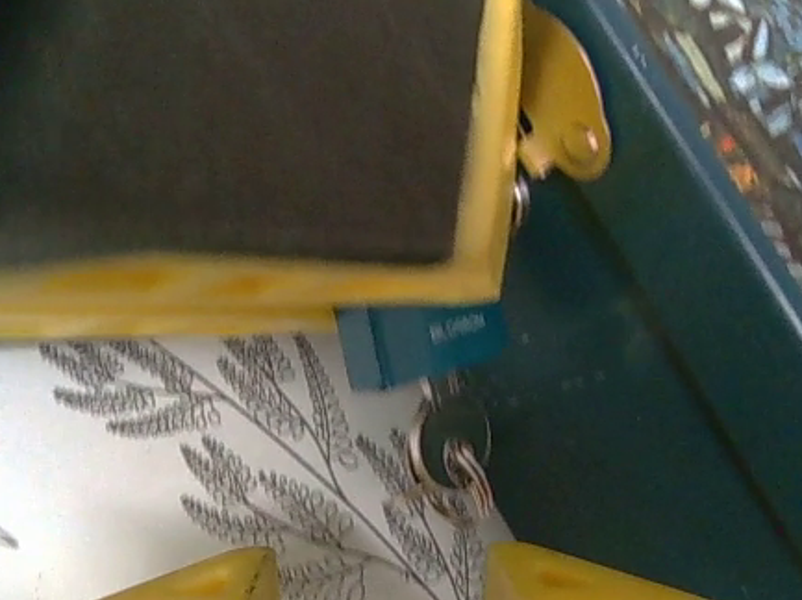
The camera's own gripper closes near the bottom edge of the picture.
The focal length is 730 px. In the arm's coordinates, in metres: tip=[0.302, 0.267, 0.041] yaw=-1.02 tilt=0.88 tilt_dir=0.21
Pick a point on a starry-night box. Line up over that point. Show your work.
Starry-night box: pixel (776, 119)
Going straight down, the gripper lands at: (319, 581)
Error right in the picture: about 0.028 m
Error up in the picture: about 0.045 m
Picture right, in the arm's axes = (cos(yaw), sin(yaw)) = (cos(-1.02), sin(-1.02)) = (0.523, -0.852)
Picture up, in the arm's axes = (-sin(yaw), cos(yaw)) = (0.852, 0.523)
Move = error right * picture right + error up * picture up = 0.028 * (0.523, -0.852) + 0.045 * (0.852, 0.523) = (0.053, 0.000) m
Goal = tip + move = (0.302, 0.267) + (0.053, 0.000) = (0.355, 0.267) m
Distance to move = sqrt(0.053^2 + 0.000^2) = 0.053 m
Lined up before the move (within 0.02 m)? 0.053 >= 0.02, so no
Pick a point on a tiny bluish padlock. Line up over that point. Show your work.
Tiny bluish padlock: pixel (426, 345)
Going straight down, the gripper lands at: (319, 581)
Error right in the picture: about -0.002 m
Error up in the picture: about 0.025 m
Picture right, in the arm's axes = (cos(yaw), sin(yaw)) = (cos(-1.02), sin(-1.02)) = (0.523, -0.852)
Picture up, in the arm's axes = (-sin(yaw), cos(yaw)) = (0.852, 0.523)
Move = error right * picture right + error up * picture up = -0.002 * (0.523, -0.852) + 0.025 * (0.852, 0.523) = (0.020, 0.015) m
Goal = tip + move = (0.302, 0.267) + (0.020, 0.015) = (0.322, 0.282) m
Distance to move = sqrt(0.020^2 + 0.015^2) = 0.025 m
Lined up before the move (within 0.02 m)? 0.025 >= 0.02, so no
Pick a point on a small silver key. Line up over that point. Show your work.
Small silver key: pixel (447, 447)
Going straight down, the gripper lands at: (319, 581)
Error right in the picture: about 0.023 m
Error up in the picture: about 0.022 m
Picture right, in the arm's axes = (cos(yaw), sin(yaw)) = (cos(-1.02), sin(-1.02)) = (0.523, -0.852)
Picture up, in the arm's axes = (-sin(yaw), cos(yaw)) = (0.852, 0.523)
Move = error right * picture right + error up * picture up = 0.023 * (0.523, -0.852) + 0.022 * (0.852, 0.523) = (0.031, -0.008) m
Goal = tip + move = (0.302, 0.267) + (0.031, -0.008) = (0.333, 0.259) m
Distance to move = sqrt(0.031^2 + (-0.008)^2) = 0.032 m
Lined up before the move (within 0.02 m)? 0.032 >= 0.02, so no
